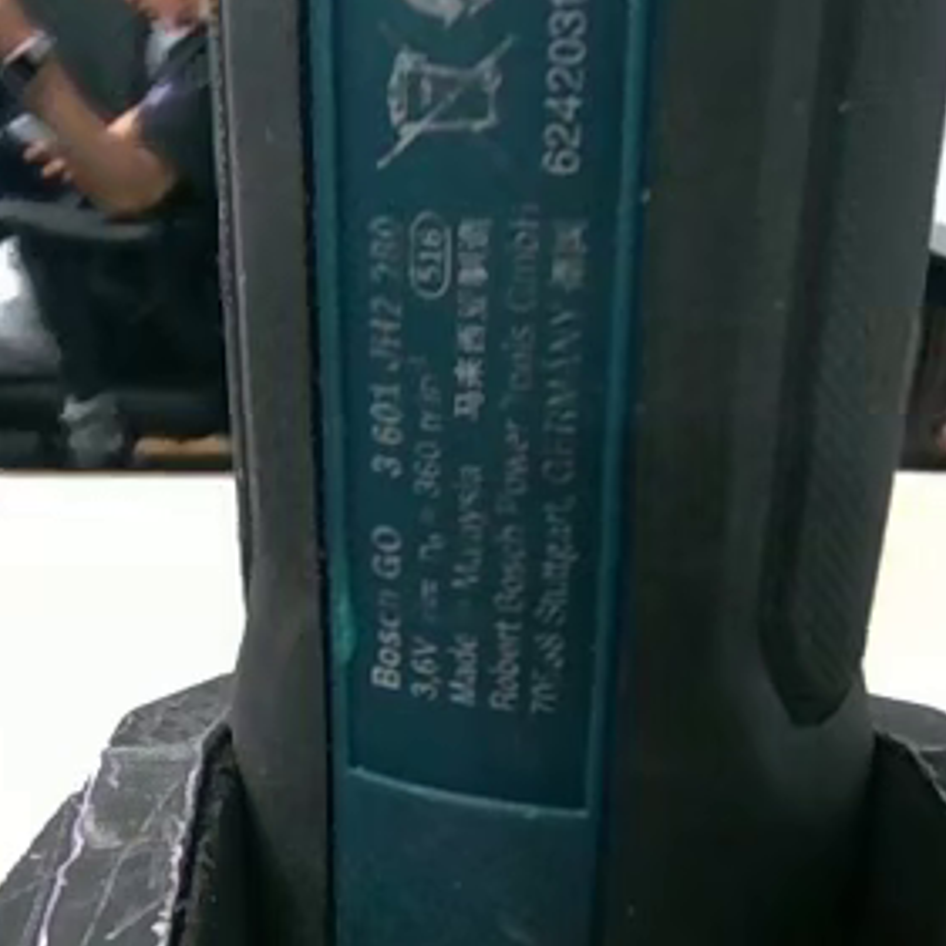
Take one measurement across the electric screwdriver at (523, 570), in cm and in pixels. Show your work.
Real size ≈ 3.1 cm
Opposite edges: (250, 570), (873, 570)
Size in pixels = 873 − 250 = 623 px
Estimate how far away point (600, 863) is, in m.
0.07
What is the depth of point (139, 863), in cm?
6.7
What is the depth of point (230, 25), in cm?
6.1
